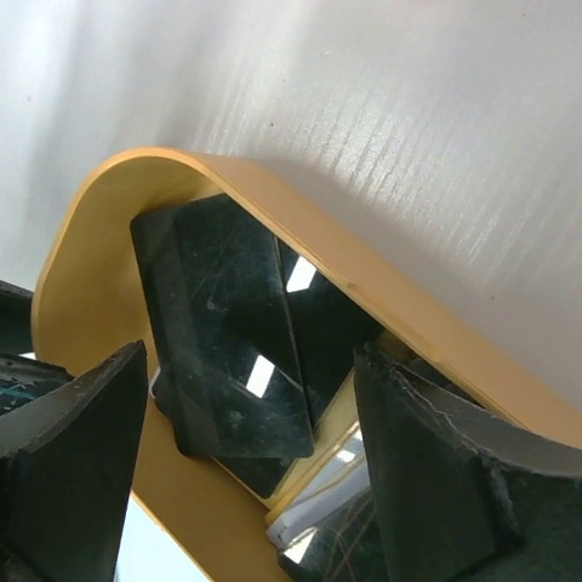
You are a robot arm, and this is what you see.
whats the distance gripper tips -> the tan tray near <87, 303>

Approximately 6.7 cm.

